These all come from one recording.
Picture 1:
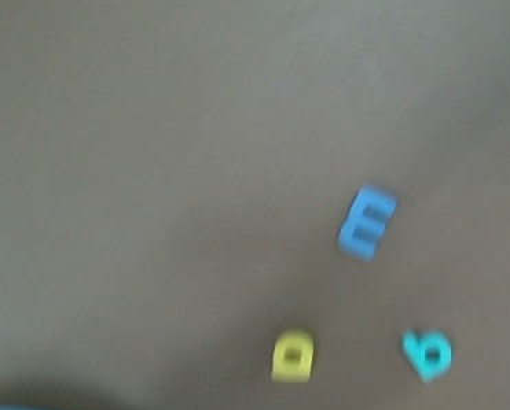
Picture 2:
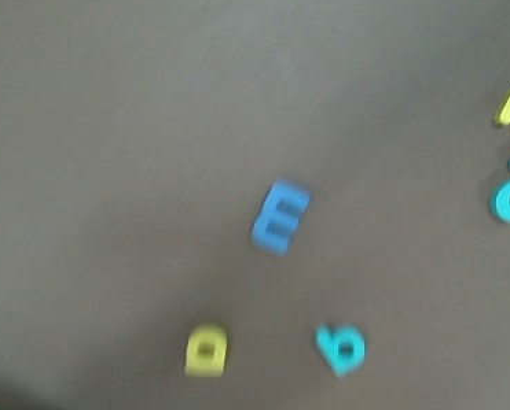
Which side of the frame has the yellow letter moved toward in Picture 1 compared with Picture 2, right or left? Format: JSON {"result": "right"}
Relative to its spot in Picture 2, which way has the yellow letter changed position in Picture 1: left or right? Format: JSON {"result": "right"}
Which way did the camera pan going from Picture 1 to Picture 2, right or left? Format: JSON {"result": "right"}
